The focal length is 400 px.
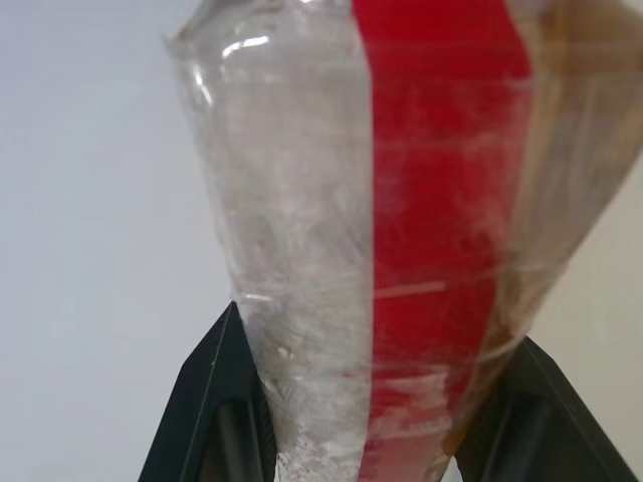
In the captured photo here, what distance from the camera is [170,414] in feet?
0.20

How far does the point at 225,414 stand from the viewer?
0.201 feet

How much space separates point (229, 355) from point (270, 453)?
20mm

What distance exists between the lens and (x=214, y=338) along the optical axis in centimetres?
7.3

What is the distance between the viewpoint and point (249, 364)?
0.07 meters

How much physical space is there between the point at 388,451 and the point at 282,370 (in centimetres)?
2.4

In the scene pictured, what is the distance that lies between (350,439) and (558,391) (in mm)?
38

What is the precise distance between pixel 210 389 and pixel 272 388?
11 millimetres

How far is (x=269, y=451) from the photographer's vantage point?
0.232 ft

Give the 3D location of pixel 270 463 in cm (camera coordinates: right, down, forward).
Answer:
(-1.0, 4.1, 7.3)

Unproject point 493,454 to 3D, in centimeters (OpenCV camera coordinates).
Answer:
(2.9, 3.6, 6.6)

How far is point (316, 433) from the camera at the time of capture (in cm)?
7.0

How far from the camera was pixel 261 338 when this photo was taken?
0.07 meters

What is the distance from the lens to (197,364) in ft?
0.23

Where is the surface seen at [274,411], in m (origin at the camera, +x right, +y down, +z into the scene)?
(-0.008, 0.030, 0.069)

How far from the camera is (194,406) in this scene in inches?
2.44

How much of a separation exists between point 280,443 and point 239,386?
17 millimetres
